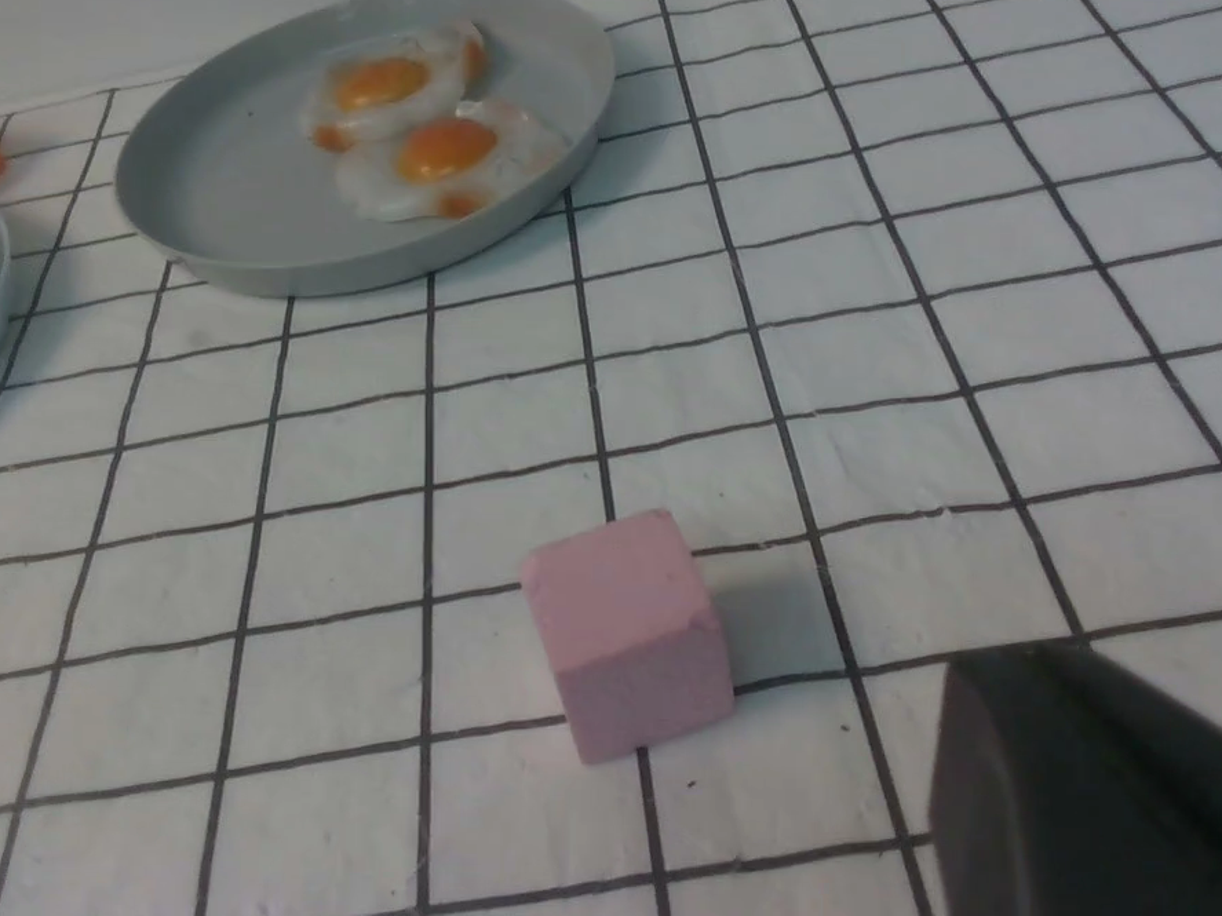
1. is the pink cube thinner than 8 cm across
Yes
